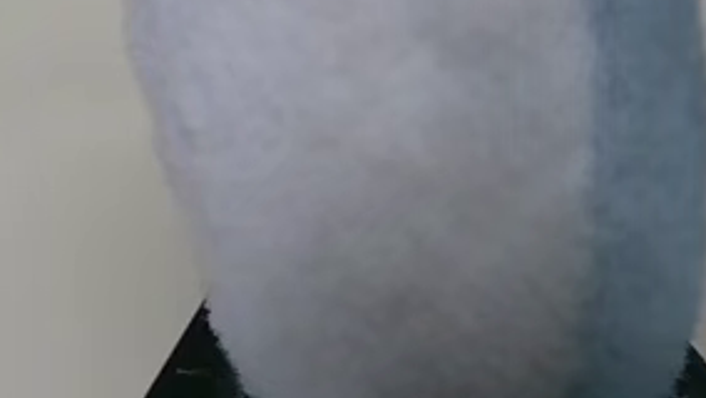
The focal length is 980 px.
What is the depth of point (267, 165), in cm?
6.0
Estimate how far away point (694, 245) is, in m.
0.061
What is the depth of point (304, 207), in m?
0.059
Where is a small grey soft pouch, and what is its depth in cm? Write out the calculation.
Position in the image: (386, 73)
Edges: (175, 195), (703, 53)
Size in pixels = √((703 - 175)² + (195 - 53)²) = 547 px
Actual size ≈ 3.4 cm
Depth = focal length × actual size / size in pixels = 980 × 3.4 / 547 = 6.1 cm
